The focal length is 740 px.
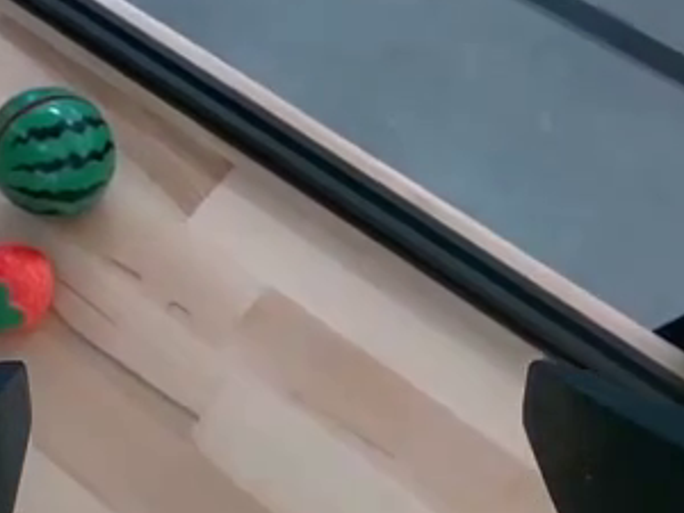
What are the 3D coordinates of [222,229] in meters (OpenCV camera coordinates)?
(-0.063, -0.014, 0.383)

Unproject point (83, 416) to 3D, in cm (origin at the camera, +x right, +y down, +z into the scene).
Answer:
(-12.1, 7.4, 33.2)

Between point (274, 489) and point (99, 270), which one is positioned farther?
point (99, 270)

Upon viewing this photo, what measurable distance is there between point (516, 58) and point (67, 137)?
1.412m

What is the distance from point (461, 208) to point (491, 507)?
1.104 m

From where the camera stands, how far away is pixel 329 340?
36.8cm

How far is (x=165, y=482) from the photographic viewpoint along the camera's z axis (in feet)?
1.072

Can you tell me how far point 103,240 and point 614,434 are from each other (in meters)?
0.315

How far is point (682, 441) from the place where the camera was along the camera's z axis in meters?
0.087

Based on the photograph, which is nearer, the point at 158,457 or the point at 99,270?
the point at 158,457

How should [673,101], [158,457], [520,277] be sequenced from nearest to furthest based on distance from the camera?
[158,457] → [520,277] → [673,101]

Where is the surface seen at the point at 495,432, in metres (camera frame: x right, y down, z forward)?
(0.071, 0.083, 0.364)

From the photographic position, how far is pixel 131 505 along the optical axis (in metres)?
0.320

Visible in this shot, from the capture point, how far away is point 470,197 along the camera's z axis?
144.2 cm

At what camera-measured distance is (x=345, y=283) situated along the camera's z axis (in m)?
0.382

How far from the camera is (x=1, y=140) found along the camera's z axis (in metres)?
0.326

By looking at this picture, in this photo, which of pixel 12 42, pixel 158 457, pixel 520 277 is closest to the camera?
pixel 158 457

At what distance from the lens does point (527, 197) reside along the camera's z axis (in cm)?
146.5

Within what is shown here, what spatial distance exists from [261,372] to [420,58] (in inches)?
51.71

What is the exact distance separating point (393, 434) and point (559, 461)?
25.3 centimetres

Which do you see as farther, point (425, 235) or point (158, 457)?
point (425, 235)

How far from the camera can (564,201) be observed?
147.4 centimetres

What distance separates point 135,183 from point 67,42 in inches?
4.09
